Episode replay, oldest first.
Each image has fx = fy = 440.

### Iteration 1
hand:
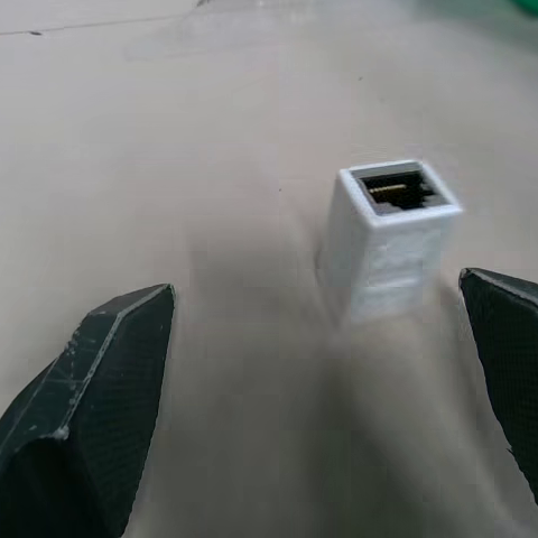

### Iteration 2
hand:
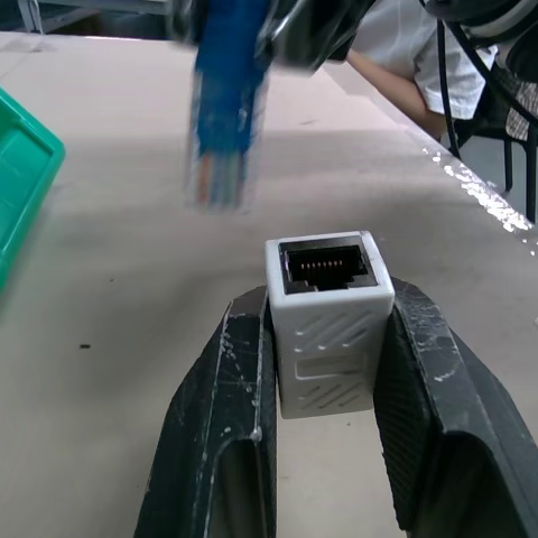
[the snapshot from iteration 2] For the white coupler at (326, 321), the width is 20 mm.
